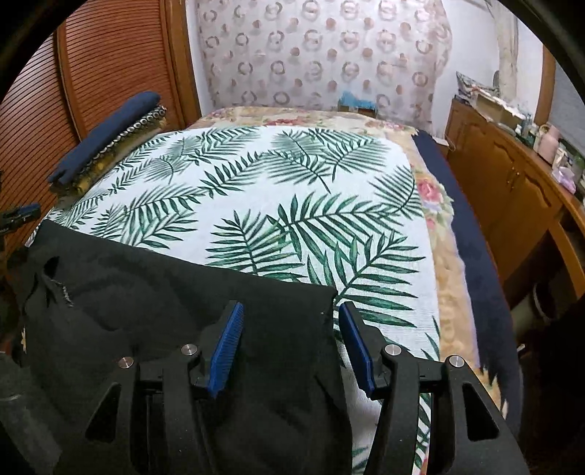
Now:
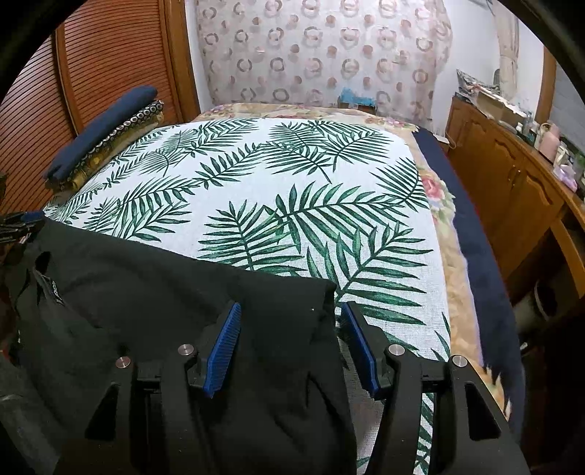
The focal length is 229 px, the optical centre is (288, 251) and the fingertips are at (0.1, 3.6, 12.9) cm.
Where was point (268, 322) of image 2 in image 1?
[274, 324]
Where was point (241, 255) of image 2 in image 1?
[246, 262]
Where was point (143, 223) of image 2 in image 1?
[151, 230]
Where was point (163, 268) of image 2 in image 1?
[171, 273]
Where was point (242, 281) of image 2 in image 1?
[246, 285]
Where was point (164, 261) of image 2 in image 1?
[172, 267]
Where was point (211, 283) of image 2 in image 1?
[217, 287]
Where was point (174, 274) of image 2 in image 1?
[182, 279]
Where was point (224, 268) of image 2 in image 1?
[229, 273]
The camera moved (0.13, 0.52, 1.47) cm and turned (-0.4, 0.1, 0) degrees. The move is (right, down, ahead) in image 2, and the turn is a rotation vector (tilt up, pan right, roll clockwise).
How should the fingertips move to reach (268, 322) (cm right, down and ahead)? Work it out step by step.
Match in image 1: (274, 324)
Lens distortion: small
Corrected for the turn = (274, 324) rotated by (0.4, -0.1, 0) degrees = (274, 322)
Disparity in x = 274 − 268 = 6 px, too small to triangulate
Estimated depth ≈ 12.1 cm
Right of the camera ≈ -1.1 cm
Down from the camera ≈ 3.9 cm
Offset = (right, down, depth) − fingertips = (-1.1, 3.9, 12.1) − (0.1, 3.6, 12.9) = (-1.2, 0.3, -0.8) cm
Between the fingers? yes
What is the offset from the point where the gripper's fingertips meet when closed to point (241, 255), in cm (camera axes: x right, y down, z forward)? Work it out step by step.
Match in image 1: (246, 262)
Lens distortion: small
Corrected for the turn = (246, 262) rotated by (0.4, -0.1, 0) degrees = (246, 260)
Disparity in x = 246 − 241 = 5 px, too small to triangulate
Estimated depth ≈ 18.0 cm
Right of the camera = (x − centre x) × depth ÷ focal length = (241 − 288) × 18.0 ÷ 229 = -3.7 cm
Down from the camera = (y − centre y) × depth ÷ focal length = (255 − 251) × 18.0 ÷ 229 = 0.3 cm
Offset = (right, down, depth) − fingertips = (-3.7, 0.3, 18.0) − (0.1, 3.6, 12.9) = (-3.8, -3.3, 5.1) cm
Between the fingers? no
